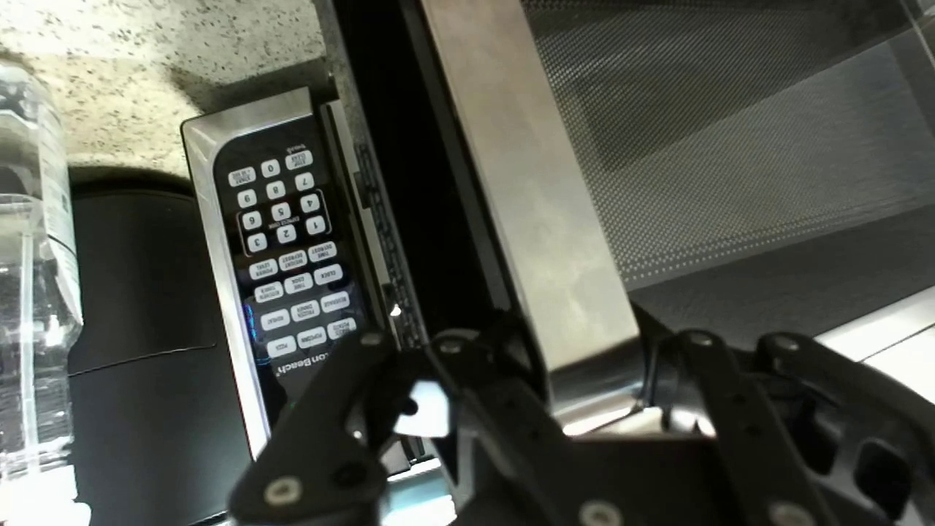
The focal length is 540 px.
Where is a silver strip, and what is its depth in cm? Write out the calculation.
Position in the image: (550, 234)
Opposite edges: (490, 212), (584, 179)
Size in pixels = sqrt((584 - 490)^2 + (212 - 179)^2) = 100 px
Physical size: about 3.0 cm
Depth = focal length * physical size / size in pixels = 540 * 3.0 / 100 = 16.2 cm
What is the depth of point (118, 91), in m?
0.348
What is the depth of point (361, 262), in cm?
32.8
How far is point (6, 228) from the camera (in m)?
0.292
